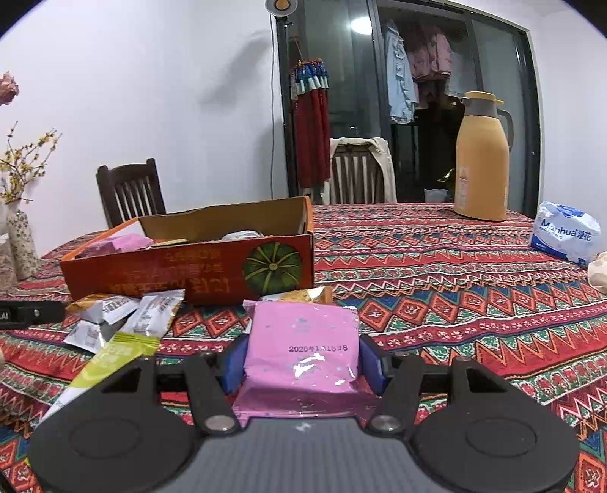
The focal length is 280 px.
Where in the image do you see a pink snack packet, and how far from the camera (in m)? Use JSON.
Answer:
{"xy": [301, 349], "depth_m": 0.130}

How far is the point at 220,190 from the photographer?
1.940m

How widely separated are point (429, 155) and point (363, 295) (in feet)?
12.063

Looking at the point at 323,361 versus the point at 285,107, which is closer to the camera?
the point at 323,361

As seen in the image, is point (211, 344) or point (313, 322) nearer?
point (313, 322)

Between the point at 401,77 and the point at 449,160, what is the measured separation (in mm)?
1680

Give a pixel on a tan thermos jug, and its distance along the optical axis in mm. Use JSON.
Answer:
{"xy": [481, 159], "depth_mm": 506}

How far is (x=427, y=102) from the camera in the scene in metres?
2.660

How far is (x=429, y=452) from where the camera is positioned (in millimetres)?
44

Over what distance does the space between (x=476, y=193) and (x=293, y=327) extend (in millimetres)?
604

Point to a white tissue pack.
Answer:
[565,231]

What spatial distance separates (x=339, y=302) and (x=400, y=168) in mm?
3240

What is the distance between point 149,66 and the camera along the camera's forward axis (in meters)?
1.005

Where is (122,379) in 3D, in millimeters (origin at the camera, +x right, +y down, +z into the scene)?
(-58, 34, 72)

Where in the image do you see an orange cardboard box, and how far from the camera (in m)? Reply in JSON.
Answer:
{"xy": [189, 273], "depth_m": 0.269}

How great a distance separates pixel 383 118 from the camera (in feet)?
6.028

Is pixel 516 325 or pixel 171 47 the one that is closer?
pixel 516 325

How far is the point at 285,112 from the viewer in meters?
1.576

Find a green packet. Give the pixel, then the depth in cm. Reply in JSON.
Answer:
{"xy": [114, 356], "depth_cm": 18.3}

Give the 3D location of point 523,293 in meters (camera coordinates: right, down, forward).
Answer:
(0.256, 0.023, 0.256)

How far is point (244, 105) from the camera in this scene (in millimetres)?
1717

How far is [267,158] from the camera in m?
1.881
